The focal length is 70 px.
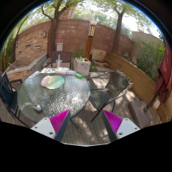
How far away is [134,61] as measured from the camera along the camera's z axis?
117.36 inches

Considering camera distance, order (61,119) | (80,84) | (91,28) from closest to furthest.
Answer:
(61,119)
(80,84)
(91,28)

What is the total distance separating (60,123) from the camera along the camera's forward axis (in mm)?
85

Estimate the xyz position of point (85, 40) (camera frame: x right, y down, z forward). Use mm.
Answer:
(-27, -2412, 2973)

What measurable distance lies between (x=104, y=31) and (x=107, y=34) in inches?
10.70

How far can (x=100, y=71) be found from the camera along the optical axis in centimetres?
284.0

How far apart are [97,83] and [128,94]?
1113 mm

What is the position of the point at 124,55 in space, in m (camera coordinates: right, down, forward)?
(2.065, -1.609, 2.885)

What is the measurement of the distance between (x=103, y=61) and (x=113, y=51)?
38.74 inches

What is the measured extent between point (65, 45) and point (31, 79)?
3.121m

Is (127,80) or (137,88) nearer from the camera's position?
(127,80)

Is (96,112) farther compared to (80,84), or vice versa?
(96,112)

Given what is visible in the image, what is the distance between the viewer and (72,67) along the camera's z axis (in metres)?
2.417

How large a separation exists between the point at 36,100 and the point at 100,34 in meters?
4.066

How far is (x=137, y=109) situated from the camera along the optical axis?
1.194 metres

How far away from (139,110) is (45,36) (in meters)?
4.545

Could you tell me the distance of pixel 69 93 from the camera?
1.777 ft

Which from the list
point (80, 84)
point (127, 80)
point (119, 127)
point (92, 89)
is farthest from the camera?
point (92, 89)

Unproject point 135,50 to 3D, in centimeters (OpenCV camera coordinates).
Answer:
(378.4, -271.8, 347.7)

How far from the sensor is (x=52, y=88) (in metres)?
0.539

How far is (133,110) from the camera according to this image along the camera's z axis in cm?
121.5

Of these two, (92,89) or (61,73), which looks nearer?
(61,73)

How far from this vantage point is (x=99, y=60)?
12.274 feet
